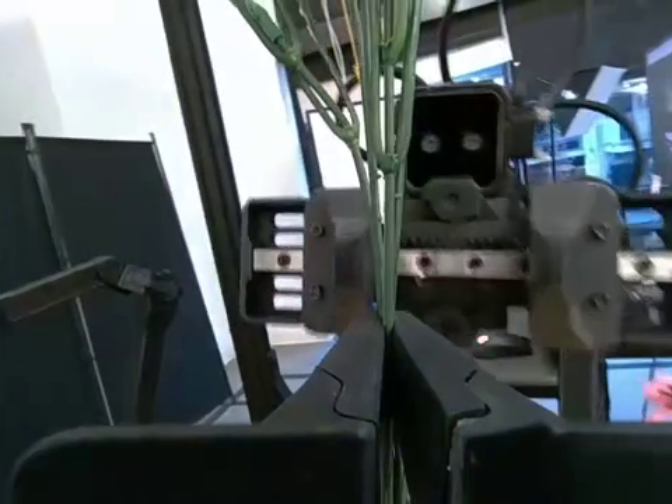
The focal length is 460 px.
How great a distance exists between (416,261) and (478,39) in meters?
3.32

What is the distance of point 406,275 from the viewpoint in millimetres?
174

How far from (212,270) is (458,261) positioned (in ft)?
9.81

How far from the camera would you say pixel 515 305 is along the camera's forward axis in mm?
169

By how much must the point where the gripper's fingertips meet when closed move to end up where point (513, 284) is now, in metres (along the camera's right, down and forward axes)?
(0.053, -0.007, 0.059)

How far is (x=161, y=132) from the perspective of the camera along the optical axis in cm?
283.6

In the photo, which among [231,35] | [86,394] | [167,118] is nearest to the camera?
[86,394]

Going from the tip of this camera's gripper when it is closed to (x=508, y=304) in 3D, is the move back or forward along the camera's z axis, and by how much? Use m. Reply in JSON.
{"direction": "forward", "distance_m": 0.061}

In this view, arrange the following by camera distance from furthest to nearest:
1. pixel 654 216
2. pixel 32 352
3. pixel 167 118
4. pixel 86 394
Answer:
pixel 167 118 > pixel 86 394 > pixel 32 352 > pixel 654 216

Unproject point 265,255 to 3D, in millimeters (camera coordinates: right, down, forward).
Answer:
(-29, 1, 190)

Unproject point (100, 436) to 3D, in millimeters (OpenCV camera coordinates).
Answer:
(-18, 14, 35)

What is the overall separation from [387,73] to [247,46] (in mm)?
3593

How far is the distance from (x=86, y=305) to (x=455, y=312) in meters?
2.37

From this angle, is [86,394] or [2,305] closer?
[2,305]

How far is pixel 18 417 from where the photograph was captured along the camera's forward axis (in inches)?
71.62

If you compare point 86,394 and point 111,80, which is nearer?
point 86,394

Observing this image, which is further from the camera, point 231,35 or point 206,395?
point 231,35

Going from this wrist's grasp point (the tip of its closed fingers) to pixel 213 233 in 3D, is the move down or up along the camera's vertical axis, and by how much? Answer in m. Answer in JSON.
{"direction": "up", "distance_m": 0.040}

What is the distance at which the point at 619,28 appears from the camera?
8.898 feet

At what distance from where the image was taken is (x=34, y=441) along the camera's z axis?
1861 millimetres

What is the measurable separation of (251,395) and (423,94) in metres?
0.47

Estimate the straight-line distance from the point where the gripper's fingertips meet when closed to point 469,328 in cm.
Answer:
7.5

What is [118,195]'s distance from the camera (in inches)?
95.74

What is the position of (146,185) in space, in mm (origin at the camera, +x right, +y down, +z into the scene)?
(-1087, -381, 2640)

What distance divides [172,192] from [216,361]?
112.5 centimetres

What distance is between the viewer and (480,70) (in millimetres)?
3047

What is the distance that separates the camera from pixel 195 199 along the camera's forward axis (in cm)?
298.3
